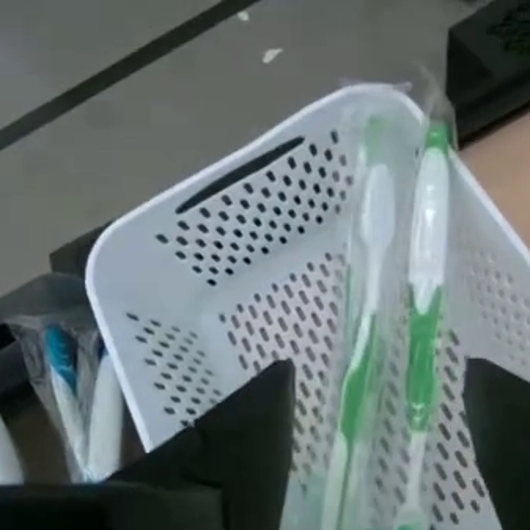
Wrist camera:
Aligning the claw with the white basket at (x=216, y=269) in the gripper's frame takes 70 mm to the left and 26 mm down.
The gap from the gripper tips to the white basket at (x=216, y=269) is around 172 mm.
